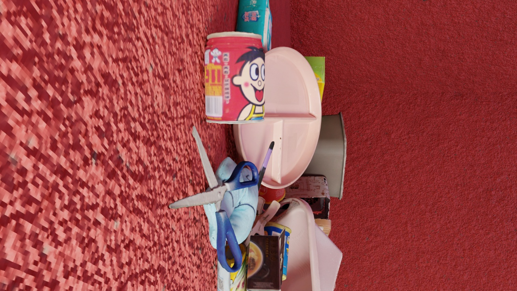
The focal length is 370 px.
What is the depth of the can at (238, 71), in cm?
40.7
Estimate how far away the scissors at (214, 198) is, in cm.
38.5
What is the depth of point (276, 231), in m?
0.609
